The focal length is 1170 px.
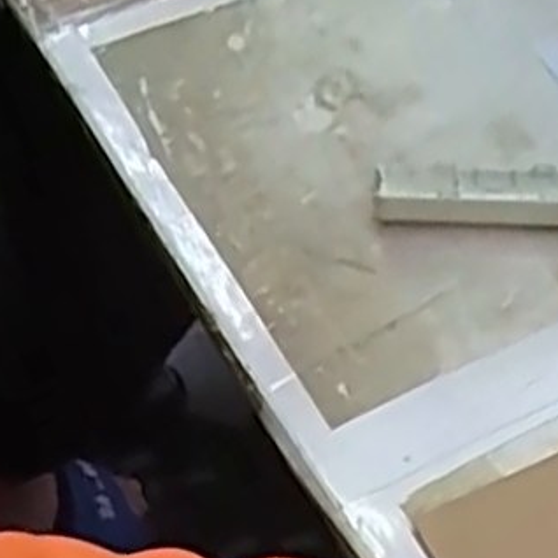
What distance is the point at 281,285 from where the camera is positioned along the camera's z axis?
0.468 metres

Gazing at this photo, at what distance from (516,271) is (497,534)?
0.124 meters

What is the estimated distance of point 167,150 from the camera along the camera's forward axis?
518 millimetres

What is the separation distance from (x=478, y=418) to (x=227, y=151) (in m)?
0.170

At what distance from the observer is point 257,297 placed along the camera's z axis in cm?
46.4

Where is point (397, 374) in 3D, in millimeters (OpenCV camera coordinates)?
(45, 36, 438)

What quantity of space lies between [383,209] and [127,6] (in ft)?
0.618

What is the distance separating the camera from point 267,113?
53.3 centimetres

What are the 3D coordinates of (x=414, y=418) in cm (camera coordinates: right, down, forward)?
(5.0, 5.1, 42.4)

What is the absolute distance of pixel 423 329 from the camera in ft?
1.483

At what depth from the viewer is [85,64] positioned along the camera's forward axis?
55.7 cm

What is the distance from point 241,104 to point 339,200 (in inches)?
2.92

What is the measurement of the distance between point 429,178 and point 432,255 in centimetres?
3.6

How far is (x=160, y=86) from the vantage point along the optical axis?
547 mm

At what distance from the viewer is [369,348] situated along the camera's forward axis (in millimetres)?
447

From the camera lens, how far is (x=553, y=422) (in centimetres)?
42.0

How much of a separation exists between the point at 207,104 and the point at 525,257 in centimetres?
16.2

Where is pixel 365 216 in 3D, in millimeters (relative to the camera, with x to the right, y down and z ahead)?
(36, -26, 489)
